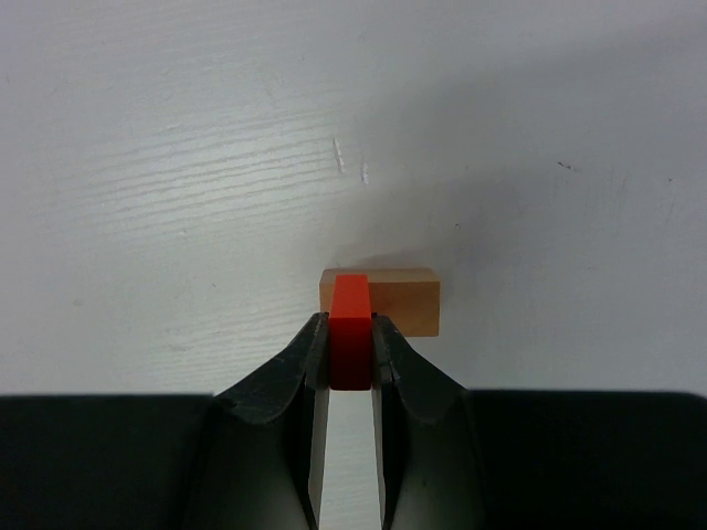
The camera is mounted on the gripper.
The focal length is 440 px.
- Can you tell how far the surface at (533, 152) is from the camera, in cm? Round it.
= 19
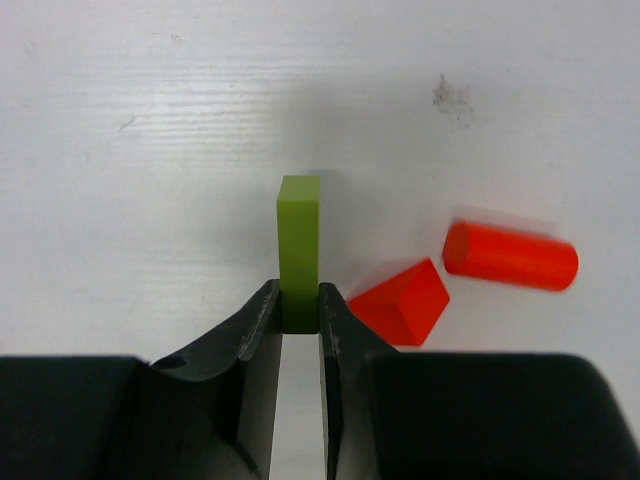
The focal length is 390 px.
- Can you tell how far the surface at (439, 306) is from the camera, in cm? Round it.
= 18
